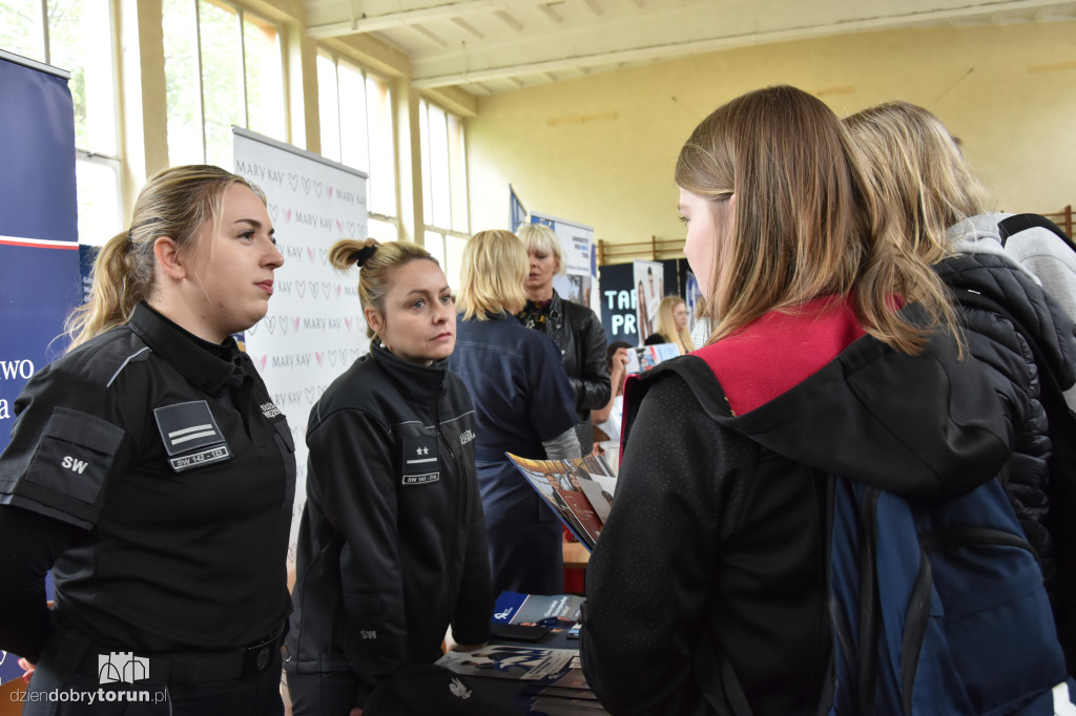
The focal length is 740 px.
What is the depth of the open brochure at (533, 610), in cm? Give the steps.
Endpoints: (494, 608), (580, 610)
Real size ≈ 21.3 cm
Size in pixels = √((580 - 494)² + (610 - 608)²) = 86 px
Depth = focal length × real size / size in pixels = 740 × 21.3 / 86 = 183.3 cm
